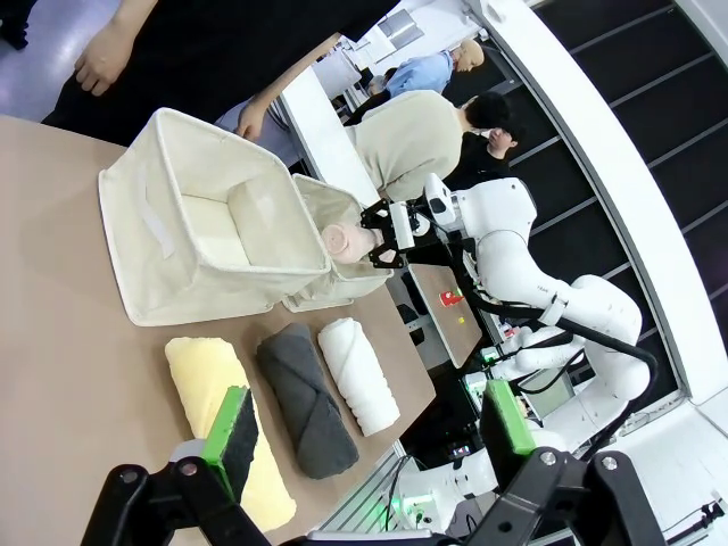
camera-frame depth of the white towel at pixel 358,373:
69.0 centimetres
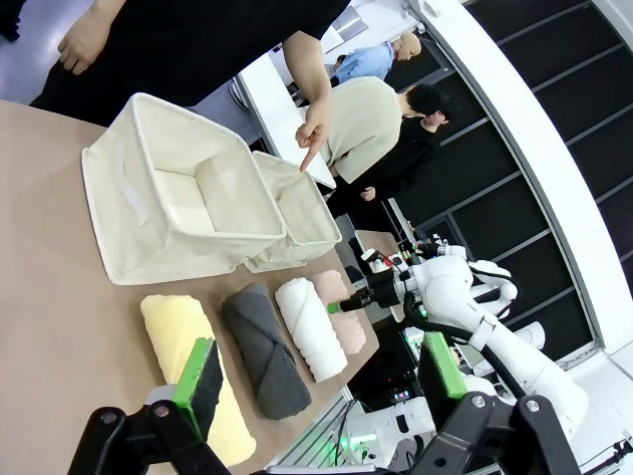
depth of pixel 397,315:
205.9 centimetres
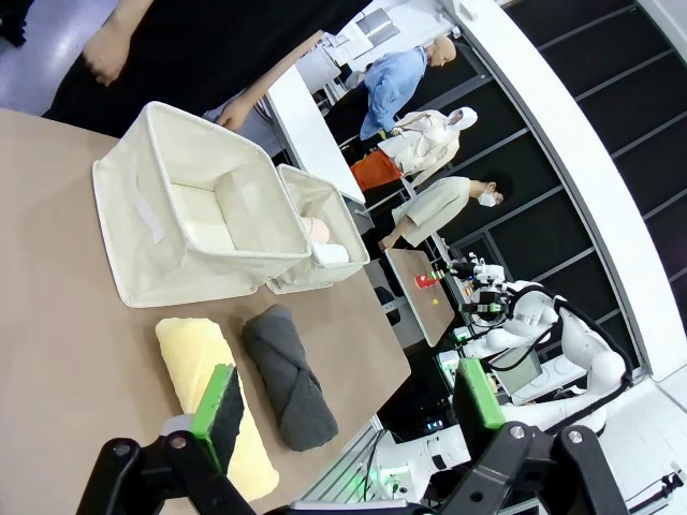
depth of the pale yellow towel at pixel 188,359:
39.3 centimetres
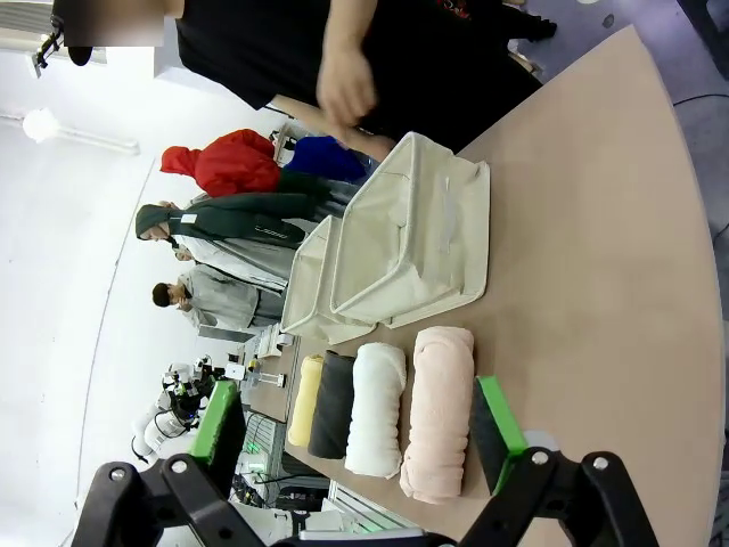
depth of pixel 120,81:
311.2 centimetres
